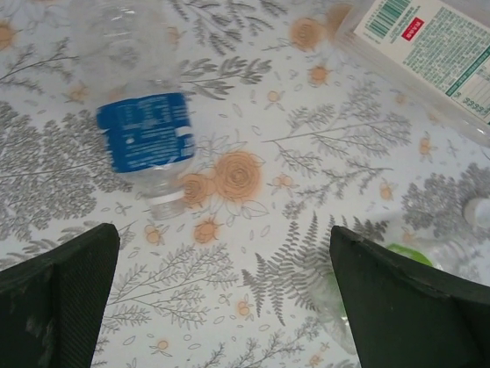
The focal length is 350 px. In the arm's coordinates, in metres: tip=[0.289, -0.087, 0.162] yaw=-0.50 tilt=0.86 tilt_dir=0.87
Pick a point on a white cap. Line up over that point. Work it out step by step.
White cap: pixel (481, 213)
Where the gripper would land: (184, 204)
Error right in the image ≈ 0.310 m
Error up in the image ≈ -0.014 m
Image right, in the arm's axes = (cos(yaw), sin(yaw)) = (cos(-0.50), sin(-0.50)) = (0.878, -0.479)
Image up, in the arm's axes = (-sin(yaw), cos(yaw)) = (0.479, 0.878)
Move = error right × image right + error up × image up = 0.310 × (0.878, -0.479) + (-0.014) × (0.479, 0.878) = (0.265, -0.161) m
Target = tip + move = (0.289, -0.087) + (0.265, -0.161) = (0.554, -0.248) m
Distance to move = √(0.265² + (-0.161)²) = 0.310 m
Lined up already (within 0.02 m)? 0.310 ≥ 0.02, so no
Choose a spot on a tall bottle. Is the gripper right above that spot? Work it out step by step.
Tall bottle: pixel (118, 23)
Where the gripper would land: (184, 204)
Error right in the image ≈ -0.053 m
Error up in the image ≈ 0.147 m
Image right, in the arm's axes = (cos(yaw), sin(yaw)) = (cos(-0.50), sin(-0.50)) = (0.878, -0.479)
Image up, in the arm's axes = (-sin(yaw), cos(yaw)) = (0.479, 0.878)
Move = error right × image right + error up × image up = -0.053 × (0.878, -0.479) + 0.147 × (0.479, 0.878) = (0.024, 0.154) m
Target = tip + move = (0.289, -0.087) + (0.024, 0.154) = (0.313, 0.067) m
Distance to move = √(0.024² + 0.154²) = 0.156 m
Lined up (within 0.02 m)? 0.156 ≥ 0.02, so no
